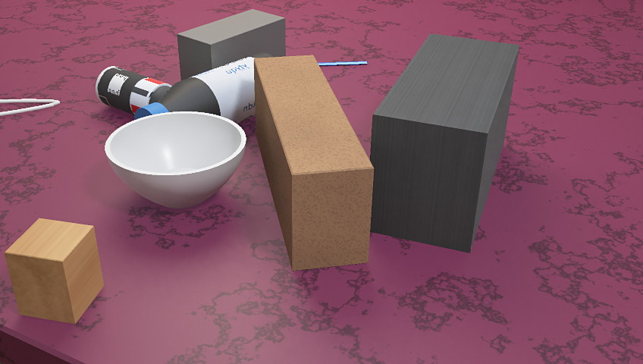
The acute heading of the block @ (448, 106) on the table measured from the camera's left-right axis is 70°.
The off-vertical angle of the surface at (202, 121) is 12°.
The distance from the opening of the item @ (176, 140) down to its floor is 3 cm.
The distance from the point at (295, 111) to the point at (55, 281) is 17 cm.
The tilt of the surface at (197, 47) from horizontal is 90°.
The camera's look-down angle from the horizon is 30°.
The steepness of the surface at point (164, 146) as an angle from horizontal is 55°.
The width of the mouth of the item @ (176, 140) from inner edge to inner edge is 8 cm.
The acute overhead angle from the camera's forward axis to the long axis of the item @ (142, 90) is 55°.
